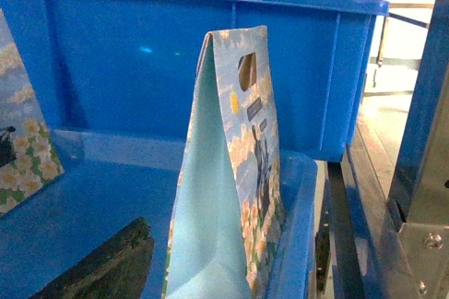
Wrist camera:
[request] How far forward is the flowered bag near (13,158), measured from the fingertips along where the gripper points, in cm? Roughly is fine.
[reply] ~19 centimetres
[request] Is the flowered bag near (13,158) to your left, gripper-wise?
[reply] Yes
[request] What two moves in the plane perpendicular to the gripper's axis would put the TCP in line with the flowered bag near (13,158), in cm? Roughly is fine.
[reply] 23 centimetres left; 10 centimetres down
